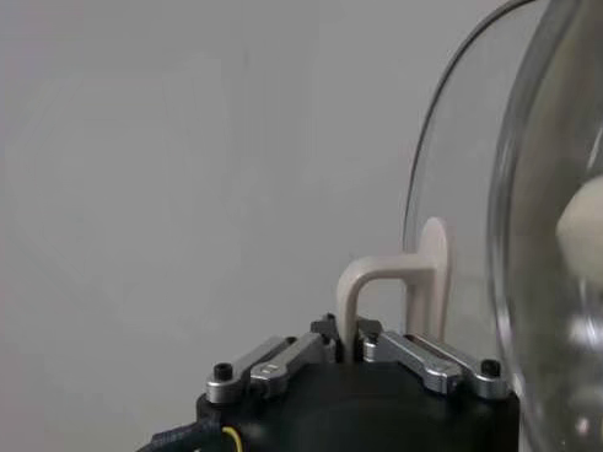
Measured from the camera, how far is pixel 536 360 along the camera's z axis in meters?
0.272

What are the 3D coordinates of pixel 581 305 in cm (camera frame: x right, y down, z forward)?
(21.0, 5.9, 28.9)

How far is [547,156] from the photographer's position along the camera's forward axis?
28.5cm

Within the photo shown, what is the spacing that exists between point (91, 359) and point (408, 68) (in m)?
0.545

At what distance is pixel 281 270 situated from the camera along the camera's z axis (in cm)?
50.0

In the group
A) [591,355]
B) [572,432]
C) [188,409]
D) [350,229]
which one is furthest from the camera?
[188,409]

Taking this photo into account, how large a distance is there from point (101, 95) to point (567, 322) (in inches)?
21.53

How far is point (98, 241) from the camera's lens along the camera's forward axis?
1.727ft

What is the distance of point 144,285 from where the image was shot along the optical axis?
1.725 feet

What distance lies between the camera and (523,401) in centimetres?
25.5

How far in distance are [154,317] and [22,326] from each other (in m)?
0.184

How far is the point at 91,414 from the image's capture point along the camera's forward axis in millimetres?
548

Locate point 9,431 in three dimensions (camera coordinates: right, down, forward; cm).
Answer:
(-40.2, 28.3, 57.1)

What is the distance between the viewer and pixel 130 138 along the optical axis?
509mm

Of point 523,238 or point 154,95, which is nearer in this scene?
point 523,238

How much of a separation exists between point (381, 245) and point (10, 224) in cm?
47.8

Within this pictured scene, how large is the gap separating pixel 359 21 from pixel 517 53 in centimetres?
18.3

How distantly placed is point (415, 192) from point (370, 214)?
6.0 centimetres

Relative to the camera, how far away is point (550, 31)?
0.247m

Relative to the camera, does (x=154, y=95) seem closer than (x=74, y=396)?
Yes

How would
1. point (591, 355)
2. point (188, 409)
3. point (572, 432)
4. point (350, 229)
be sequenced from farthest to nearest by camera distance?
1. point (188, 409)
2. point (350, 229)
3. point (591, 355)
4. point (572, 432)

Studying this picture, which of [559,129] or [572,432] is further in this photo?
[559,129]

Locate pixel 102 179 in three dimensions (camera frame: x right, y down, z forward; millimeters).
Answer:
(-248, -58, 518)
